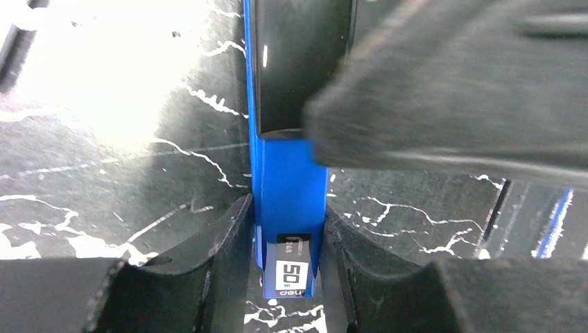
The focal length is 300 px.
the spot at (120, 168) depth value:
0.133 meters.
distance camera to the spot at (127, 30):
0.123 meters.
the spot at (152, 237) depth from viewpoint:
0.144 meters.
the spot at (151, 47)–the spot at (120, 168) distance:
0.055 meters.
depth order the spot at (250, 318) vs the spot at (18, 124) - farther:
The spot at (18, 124).
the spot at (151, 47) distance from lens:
0.127 meters.
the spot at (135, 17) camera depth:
0.123 meters.
